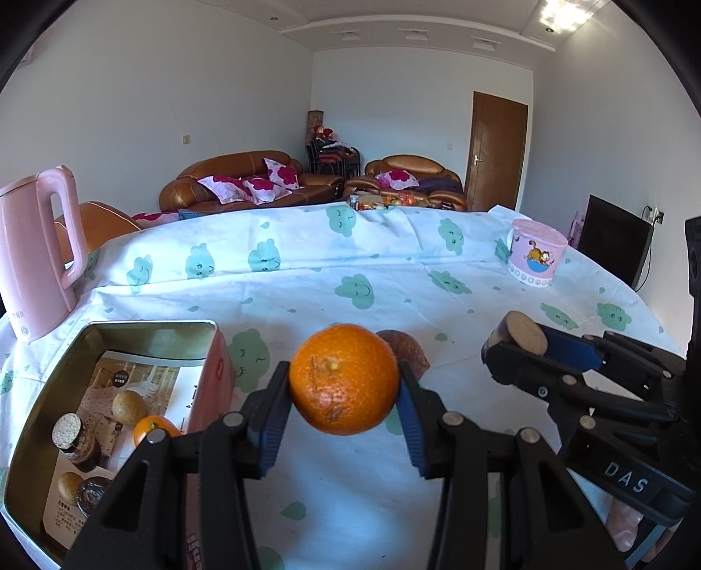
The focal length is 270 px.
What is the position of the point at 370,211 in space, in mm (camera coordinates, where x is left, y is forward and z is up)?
(-31, 415, 116)

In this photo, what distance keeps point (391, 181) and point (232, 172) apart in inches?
73.42

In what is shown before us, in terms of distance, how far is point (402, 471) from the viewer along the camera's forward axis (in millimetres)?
131

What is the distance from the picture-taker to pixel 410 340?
177mm

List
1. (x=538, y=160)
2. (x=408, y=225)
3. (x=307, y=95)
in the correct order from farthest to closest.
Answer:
(x=307, y=95) → (x=538, y=160) → (x=408, y=225)

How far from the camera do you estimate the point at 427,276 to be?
0.350 meters

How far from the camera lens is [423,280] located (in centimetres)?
33.8

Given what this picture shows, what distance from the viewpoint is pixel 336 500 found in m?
0.113

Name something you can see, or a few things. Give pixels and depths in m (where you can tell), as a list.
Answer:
- open metal tin [145,327]: 0.169 m
- pale round fruit [129,405]: 0.124 m
- pink kettle [37,254]
- pink cartoon cup [534,252]: 0.332 m

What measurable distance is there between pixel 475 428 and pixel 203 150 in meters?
3.026

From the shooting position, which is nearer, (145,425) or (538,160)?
(145,425)

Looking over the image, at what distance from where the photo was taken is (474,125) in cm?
323.3

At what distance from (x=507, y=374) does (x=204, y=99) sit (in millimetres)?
3140

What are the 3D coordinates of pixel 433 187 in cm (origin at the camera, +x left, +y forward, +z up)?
(-106.4, 316.2, 124.8)

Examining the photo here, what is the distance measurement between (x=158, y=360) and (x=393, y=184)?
3284mm

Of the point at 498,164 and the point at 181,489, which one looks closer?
the point at 181,489

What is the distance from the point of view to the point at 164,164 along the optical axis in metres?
1.839

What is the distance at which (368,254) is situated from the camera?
37.1 centimetres
